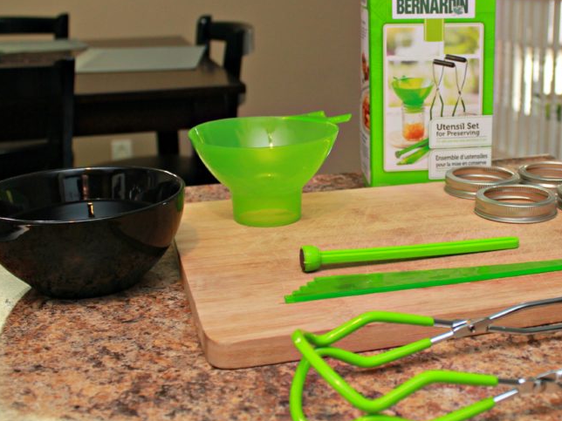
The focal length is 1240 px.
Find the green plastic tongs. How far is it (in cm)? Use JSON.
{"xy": [466, 328], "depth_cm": 82.2}
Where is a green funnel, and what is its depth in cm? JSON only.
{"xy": [266, 162], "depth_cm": 97.9}
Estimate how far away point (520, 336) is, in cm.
84.2
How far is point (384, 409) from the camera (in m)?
0.726
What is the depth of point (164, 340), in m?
0.840
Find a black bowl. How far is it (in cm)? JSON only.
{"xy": [79, 227], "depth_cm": 84.0}
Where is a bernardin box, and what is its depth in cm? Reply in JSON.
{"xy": [425, 58], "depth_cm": 110.6}
